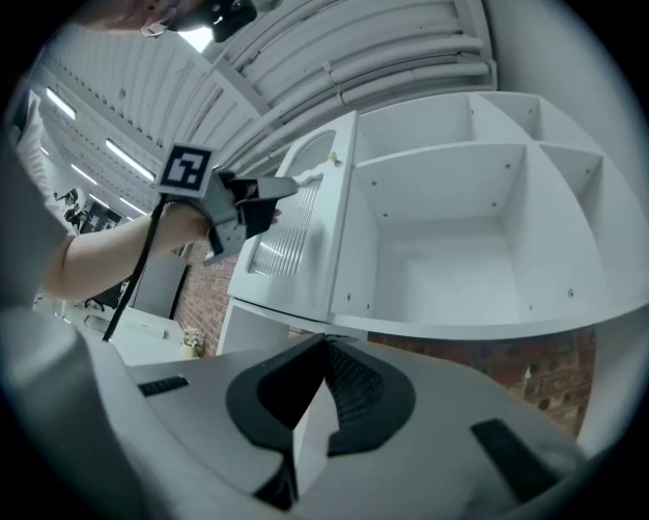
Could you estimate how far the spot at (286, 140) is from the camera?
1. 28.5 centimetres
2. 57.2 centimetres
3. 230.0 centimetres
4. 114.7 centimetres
4. 114.7 centimetres
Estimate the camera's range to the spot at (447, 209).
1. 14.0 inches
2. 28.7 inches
1. 14.0 inches
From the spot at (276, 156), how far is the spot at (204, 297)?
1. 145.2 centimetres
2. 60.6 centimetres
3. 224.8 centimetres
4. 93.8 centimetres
1. 145.2 centimetres
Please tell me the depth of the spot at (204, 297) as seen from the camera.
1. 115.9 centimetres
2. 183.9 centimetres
1. 115.9 centimetres
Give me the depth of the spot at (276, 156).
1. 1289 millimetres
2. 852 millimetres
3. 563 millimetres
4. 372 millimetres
1. 1289 millimetres
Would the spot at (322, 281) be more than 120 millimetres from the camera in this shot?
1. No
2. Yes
2. Yes
